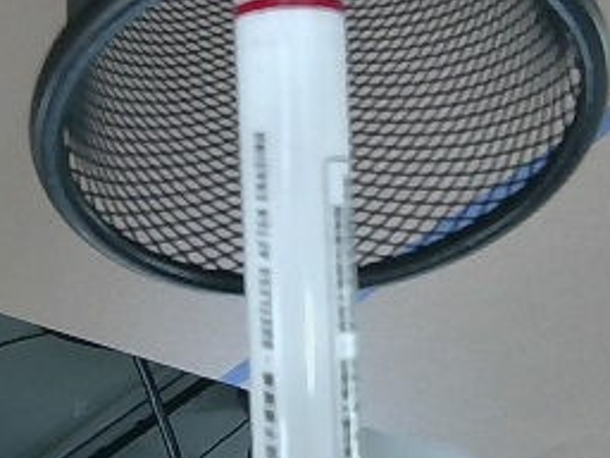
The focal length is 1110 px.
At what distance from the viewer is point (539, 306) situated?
1.402 ft

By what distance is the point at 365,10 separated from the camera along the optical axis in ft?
0.800

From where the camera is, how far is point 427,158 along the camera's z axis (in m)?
0.216

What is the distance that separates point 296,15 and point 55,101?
47 mm

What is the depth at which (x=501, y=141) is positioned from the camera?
0.203 m

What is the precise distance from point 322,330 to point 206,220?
0.085m

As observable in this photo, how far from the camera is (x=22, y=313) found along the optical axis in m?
0.386

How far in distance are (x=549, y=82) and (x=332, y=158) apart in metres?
0.071

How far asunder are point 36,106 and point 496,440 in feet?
1.309

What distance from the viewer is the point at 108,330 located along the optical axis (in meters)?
0.403

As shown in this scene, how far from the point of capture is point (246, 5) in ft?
0.428

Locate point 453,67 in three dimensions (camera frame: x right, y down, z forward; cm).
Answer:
(2.9, -3.2, 21.9)

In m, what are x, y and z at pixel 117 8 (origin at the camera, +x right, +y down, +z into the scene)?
(-0.025, -0.030, 0.147)

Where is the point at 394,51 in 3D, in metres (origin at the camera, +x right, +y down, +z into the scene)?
(0.019, -0.038, 0.234)

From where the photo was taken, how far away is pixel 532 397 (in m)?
0.490

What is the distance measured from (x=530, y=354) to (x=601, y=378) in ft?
0.150

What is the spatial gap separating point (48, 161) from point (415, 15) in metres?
0.096

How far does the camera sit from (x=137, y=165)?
0.674 ft
